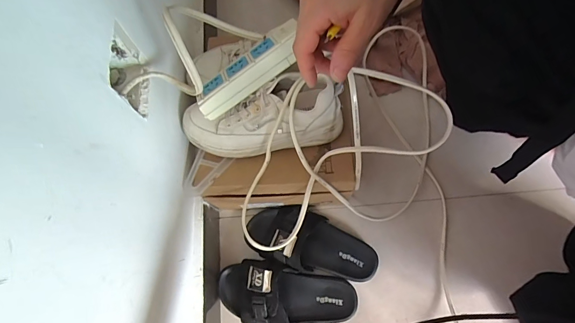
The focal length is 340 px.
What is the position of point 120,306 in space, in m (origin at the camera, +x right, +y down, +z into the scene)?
(-0.167, 0.144, 0.335)

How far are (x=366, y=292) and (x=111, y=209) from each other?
458 millimetres

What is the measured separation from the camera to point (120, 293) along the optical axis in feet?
1.11

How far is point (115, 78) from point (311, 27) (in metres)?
0.28

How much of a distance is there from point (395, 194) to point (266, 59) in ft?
1.25

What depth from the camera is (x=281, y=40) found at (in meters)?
0.45

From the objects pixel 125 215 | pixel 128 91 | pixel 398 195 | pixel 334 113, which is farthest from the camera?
pixel 398 195

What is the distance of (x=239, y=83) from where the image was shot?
461 mm

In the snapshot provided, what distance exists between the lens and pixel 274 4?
0.84 metres

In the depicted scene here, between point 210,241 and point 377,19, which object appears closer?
point 377,19

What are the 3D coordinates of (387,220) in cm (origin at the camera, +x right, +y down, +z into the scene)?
(19.1, 11.3, 64.0)

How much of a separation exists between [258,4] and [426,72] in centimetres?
43.5

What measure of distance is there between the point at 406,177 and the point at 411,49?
0.28 m

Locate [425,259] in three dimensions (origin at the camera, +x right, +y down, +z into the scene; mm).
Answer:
(258, 183, 631)

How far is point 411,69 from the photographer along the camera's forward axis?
74.5 cm

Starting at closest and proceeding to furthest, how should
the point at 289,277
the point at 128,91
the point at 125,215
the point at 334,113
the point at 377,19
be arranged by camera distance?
the point at 377,19, the point at 125,215, the point at 128,91, the point at 334,113, the point at 289,277

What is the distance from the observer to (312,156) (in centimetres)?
54.0

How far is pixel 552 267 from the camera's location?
2.012 ft

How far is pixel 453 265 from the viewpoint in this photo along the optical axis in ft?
2.06

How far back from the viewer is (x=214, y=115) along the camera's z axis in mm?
477

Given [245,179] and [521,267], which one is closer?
[245,179]

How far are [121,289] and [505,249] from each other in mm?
647

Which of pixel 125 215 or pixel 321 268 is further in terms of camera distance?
pixel 321 268
